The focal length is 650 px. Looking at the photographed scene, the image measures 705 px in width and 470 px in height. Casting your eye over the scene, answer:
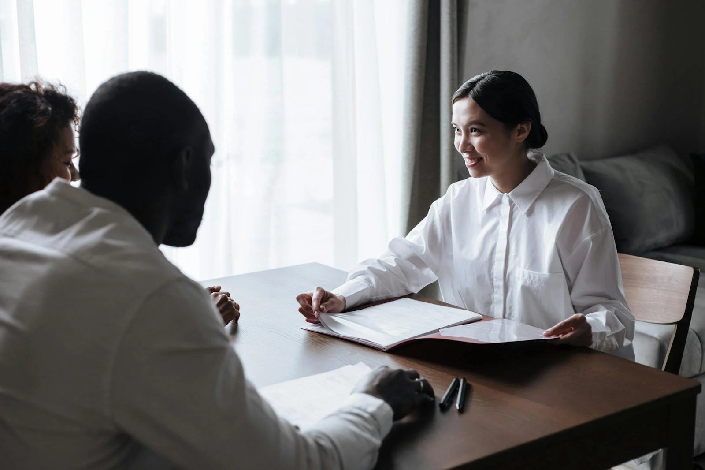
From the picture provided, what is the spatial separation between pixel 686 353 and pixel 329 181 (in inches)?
55.4

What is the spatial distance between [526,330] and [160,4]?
1574 millimetres

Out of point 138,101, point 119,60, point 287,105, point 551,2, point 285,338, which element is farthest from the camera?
point 551,2

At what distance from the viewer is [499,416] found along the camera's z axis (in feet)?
3.03

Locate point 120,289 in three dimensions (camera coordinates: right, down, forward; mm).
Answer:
(-226, 53, 638)

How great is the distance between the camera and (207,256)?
2.29 meters

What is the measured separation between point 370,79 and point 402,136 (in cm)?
26

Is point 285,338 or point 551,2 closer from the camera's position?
point 285,338

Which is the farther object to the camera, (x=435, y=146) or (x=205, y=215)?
(x=435, y=146)

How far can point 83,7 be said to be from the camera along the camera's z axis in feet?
6.44

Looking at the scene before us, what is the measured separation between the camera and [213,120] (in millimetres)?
2223

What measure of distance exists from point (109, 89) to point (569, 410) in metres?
0.75

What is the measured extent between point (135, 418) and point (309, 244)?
1.95m

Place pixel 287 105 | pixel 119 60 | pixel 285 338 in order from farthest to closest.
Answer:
pixel 287 105 → pixel 119 60 → pixel 285 338

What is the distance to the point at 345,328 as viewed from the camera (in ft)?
4.28

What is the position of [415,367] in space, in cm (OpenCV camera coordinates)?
(11, 23, 111)

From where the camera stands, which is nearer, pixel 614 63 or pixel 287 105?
pixel 287 105

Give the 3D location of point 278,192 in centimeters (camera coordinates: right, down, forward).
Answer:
(-28, -16, 245)

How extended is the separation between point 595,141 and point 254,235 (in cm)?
196

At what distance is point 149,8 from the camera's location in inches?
81.7

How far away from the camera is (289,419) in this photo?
90 centimetres

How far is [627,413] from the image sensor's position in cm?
94

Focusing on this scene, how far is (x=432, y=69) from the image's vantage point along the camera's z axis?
2.69m
